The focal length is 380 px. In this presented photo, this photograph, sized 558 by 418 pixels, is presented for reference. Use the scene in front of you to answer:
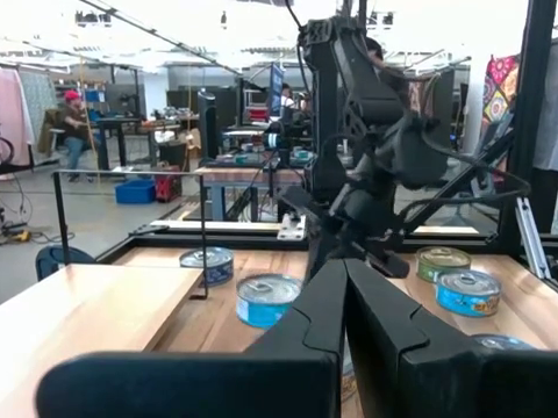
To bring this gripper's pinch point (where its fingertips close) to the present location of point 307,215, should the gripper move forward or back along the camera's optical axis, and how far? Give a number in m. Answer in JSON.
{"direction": "forward", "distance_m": 0.336}

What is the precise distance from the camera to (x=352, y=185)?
0.436 m

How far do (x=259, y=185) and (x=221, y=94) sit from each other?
1.769 metres

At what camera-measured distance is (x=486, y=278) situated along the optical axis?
512mm

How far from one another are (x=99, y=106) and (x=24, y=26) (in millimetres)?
1081

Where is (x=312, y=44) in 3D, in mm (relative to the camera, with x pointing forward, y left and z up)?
(614, -55, 269)

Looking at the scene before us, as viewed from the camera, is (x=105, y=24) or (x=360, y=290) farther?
(x=105, y=24)

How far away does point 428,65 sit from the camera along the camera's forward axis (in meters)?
3.730

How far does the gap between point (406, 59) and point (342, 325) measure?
4188 mm

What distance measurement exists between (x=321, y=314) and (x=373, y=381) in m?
0.018

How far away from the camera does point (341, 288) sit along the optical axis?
0.082 m

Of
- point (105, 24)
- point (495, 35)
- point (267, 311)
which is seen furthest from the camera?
point (105, 24)

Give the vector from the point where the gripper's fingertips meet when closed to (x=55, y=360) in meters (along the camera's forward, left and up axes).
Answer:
(0.240, 0.217, -0.114)

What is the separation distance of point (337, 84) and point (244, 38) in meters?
3.725

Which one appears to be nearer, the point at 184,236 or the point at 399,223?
the point at 399,223

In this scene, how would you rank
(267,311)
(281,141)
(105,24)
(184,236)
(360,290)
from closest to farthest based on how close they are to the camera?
(360,290) < (267,311) < (184,236) < (281,141) < (105,24)

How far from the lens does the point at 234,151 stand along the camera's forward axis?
7.407ft

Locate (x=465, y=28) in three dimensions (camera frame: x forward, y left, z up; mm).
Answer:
(3560, -1843, 1788)

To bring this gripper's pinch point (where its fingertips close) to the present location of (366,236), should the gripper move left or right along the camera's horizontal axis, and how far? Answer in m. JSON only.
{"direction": "right", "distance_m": 0.081}

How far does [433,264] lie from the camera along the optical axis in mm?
577

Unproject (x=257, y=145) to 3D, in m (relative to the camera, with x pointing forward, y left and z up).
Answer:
(2.239, 0.121, 0.371)

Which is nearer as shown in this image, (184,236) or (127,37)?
(184,236)

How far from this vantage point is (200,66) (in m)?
4.158

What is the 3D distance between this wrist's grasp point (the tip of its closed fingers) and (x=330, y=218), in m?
0.327

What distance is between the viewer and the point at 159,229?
80.7cm

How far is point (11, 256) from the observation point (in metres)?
3.099

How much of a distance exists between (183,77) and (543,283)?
4231mm
